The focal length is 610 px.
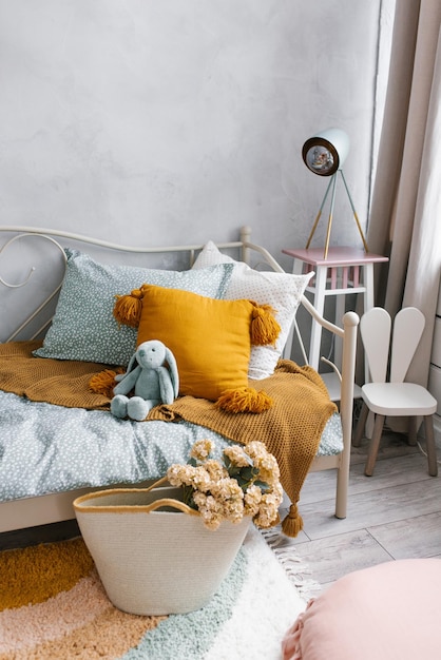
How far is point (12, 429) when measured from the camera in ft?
5.35

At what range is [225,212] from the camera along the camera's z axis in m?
2.49

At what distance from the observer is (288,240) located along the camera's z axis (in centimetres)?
262

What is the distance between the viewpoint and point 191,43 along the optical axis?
2.28m

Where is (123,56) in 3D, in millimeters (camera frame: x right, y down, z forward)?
(-348, -988, 2217)

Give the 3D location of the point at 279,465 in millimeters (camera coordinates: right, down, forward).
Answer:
(163, 376, 1705)

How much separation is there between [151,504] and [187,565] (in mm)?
204

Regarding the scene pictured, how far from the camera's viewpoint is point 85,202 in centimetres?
231

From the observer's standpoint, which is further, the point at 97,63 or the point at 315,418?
the point at 97,63

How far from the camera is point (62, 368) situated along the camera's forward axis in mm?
2047

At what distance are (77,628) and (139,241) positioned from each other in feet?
4.60

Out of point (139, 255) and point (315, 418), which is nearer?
point (315, 418)

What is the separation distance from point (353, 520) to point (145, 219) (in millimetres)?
1337

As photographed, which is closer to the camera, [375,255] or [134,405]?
[134,405]

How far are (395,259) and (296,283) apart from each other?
0.58 metres

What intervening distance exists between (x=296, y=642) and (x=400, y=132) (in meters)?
1.90

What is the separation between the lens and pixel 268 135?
2467 millimetres

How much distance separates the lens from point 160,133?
2.33m

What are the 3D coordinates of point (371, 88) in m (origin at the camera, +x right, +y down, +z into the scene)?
(0.63, -1.01, 2.56)

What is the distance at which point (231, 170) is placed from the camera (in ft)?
8.04

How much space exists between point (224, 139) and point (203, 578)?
5.32 ft
